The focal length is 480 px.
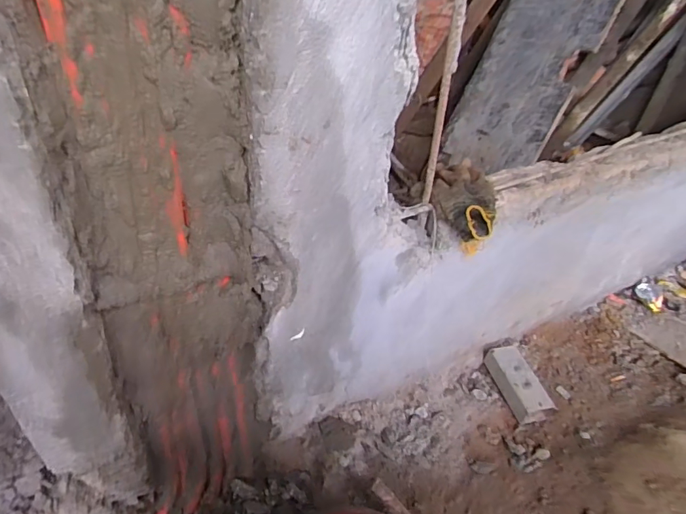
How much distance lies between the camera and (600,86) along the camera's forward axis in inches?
53.21

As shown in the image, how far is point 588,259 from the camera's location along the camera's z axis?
1.145m

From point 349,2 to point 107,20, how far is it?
0.762ft

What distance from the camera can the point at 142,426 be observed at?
74.7cm

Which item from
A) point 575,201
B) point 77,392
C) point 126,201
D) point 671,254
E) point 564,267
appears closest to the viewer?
point 126,201

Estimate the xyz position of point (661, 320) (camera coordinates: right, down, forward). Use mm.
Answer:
(860, 172, 1288)

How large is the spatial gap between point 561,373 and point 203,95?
1.035m

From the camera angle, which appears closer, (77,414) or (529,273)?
(77,414)

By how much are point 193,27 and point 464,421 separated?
907 millimetres

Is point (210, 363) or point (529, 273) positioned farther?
point (529, 273)

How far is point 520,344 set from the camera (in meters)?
1.196

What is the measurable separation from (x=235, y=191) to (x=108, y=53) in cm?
19.8

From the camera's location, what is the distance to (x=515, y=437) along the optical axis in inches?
39.64

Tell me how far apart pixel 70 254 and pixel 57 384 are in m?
0.191

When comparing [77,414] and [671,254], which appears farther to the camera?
[671,254]

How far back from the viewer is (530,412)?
1.010 m

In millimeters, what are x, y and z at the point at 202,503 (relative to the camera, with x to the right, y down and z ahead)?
(-272, 478, 925)

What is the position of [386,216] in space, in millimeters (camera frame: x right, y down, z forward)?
(69, -64, 760)

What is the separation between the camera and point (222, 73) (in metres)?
0.486

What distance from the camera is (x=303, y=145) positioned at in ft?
1.861

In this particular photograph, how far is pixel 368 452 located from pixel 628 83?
1422mm

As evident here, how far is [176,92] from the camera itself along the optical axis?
0.483 metres

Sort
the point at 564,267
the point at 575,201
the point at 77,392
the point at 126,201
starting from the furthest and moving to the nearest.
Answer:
the point at 564,267 > the point at 575,201 > the point at 77,392 > the point at 126,201
